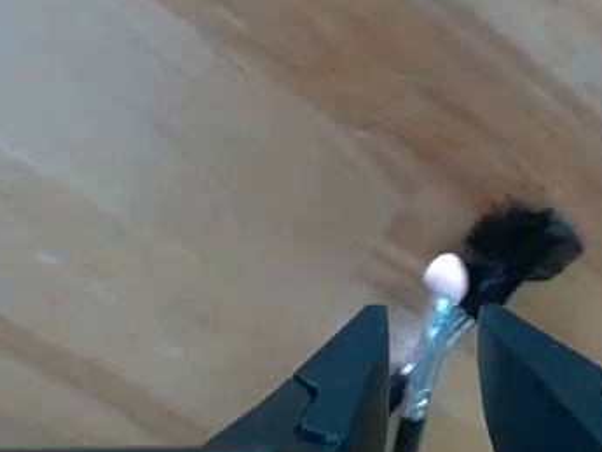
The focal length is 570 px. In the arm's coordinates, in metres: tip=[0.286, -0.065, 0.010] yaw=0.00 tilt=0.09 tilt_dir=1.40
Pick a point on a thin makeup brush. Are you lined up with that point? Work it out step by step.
Thin makeup brush: at (433, 315)
Going straight down, the gripper lands at: (430, 284)
Gap right in the picture ≈ 0.001 m
Gap up in the picture ≈ -0.008 m
Picture right, in the arm's axes = (cos(yaw), sin(yaw)) = (cos(0.00), sin(0.00)) = (1.000, 0.000)
Picture up, in the arm's axes = (-sin(yaw), cos(yaw)) = (0.000, 1.000)
Move = gap right × picture right + gap up × picture up = 0.001 × (1.000, 0.000) + (-0.008) × (0.000, 1.000) = (0.001, -0.008) m
New position = tip + move = (0.286, -0.065) + (0.001, -0.008) = (0.287, -0.073) m
Distance to move = √(0.001² + (-0.008)²) = 0.008 m
Lined up (within 0.02 m)? 0.008 < 0.02, so yes
